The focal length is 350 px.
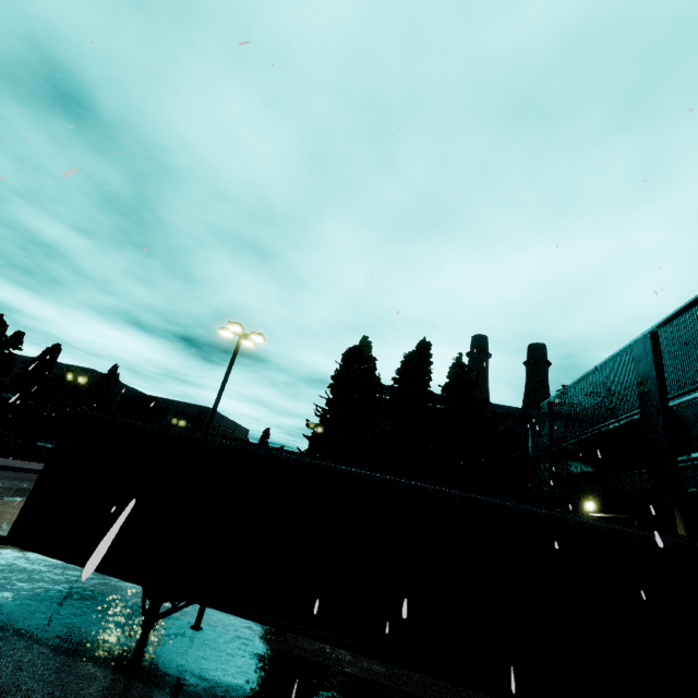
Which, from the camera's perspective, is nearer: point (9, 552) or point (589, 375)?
point (9, 552)

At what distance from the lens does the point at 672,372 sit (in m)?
10.4

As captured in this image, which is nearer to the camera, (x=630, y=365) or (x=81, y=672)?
(x=81, y=672)

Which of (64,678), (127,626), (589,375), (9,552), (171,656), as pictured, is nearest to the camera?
(64,678)

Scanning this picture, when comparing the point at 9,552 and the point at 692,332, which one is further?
the point at 692,332

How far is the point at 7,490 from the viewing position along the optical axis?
701 inches

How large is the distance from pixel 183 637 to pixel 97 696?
234cm

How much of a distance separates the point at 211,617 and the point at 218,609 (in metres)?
3.44

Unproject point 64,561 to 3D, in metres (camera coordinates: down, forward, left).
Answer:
(3.68, 6.05, 4.92)

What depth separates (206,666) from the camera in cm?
601

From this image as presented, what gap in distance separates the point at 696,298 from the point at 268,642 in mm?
13819

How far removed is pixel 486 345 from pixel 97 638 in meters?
49.2

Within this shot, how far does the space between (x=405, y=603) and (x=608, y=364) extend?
609 inches

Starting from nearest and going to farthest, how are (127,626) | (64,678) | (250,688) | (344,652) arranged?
1. (64,678)
2. (250,688)
3. (127,626)
4. (344,652)

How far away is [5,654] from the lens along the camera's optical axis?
5102 millimetres

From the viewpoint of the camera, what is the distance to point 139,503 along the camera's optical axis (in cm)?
634

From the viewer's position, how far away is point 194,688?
17.5ft

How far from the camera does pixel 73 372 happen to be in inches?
2398

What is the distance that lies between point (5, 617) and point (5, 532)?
564 centimetres

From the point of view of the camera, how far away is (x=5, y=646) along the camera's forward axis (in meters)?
5.30

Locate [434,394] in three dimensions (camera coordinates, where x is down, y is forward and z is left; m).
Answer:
(2.81, 21.67, -5.32)

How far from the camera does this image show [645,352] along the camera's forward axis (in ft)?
37.5

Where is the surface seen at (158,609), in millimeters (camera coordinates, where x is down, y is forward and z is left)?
(4326, 5805, 3165)
